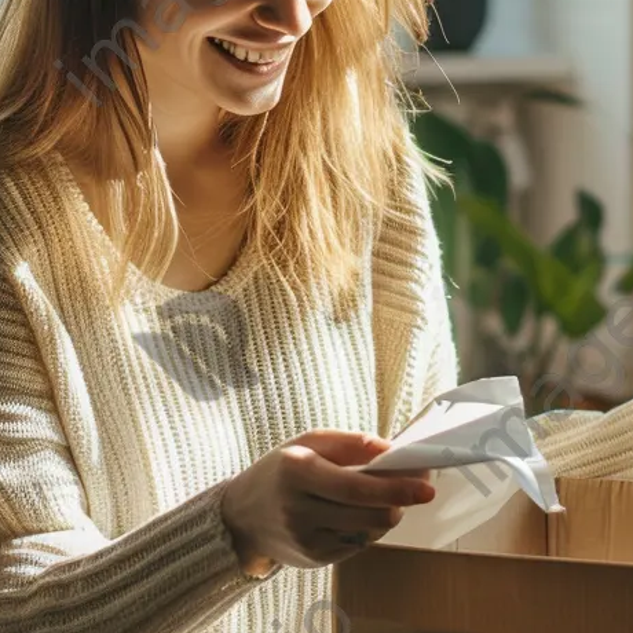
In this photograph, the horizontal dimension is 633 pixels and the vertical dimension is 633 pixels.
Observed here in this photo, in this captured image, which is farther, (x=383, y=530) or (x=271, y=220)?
(x=271, y=220)

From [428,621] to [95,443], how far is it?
307mm

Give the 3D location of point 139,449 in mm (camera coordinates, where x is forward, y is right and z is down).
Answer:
(1384, -120, 90)

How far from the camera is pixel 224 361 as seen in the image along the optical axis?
4.78 feet

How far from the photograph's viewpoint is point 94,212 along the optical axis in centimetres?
141

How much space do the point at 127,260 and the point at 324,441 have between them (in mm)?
323

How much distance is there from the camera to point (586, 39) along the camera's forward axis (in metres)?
4.27

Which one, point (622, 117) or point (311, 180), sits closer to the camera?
point (311, 180)

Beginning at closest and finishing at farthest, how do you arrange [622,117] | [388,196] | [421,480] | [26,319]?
[421,480] → [26,319] → [388,196] → [622,117]

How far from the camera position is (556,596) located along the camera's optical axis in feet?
3.66

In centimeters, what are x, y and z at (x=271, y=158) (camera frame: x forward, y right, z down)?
(153, -3, -12)

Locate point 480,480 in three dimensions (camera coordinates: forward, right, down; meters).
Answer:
(1.24, 0.10, 0.10)

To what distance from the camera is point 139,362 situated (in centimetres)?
140

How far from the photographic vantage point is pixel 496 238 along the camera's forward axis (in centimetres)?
364

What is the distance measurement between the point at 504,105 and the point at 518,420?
327 centimetres

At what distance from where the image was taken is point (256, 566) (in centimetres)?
116

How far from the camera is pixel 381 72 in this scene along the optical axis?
5.19 feet

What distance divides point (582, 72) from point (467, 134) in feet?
1.51

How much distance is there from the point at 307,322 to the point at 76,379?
219 millimetres

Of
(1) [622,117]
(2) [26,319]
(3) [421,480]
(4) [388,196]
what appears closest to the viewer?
(3) [421,480]

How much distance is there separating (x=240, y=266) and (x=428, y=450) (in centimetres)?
42

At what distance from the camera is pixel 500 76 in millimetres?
4288

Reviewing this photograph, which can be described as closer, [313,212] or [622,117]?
[313,212]
